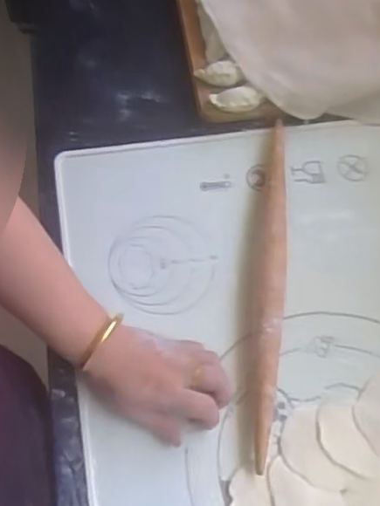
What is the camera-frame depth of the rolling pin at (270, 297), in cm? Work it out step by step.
Edges: (281, 121), (257, 473)
Physical size parallel to the image plane ~ 32.3 cm
Size in pixels = sqrt((281 - 257)**2 + (473 - 121)**2) = 353 px
Focal length ~ 610 px
Distance from the camera = focal length * physical size / size in pixels = 610 * 32.3 / 353 = 55.8 cm
